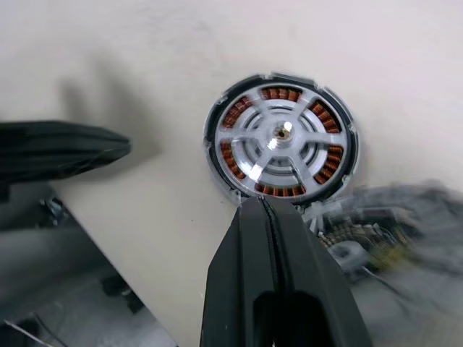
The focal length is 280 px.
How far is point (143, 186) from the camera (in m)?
0.19
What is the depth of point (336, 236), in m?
0.16
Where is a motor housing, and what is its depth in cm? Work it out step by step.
Position in the image: (236, 116)
Edges: (203, 134), (358, 143)
Apparent size = sqrt((358 - 203)^2 + (143 - 134)^2) = 155 px
Real size ≈ 10.0 cm
Depth = focal length * real size / apparent size = 280 * 10.0 / 155 = 18.1 cm
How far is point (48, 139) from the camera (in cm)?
15.9
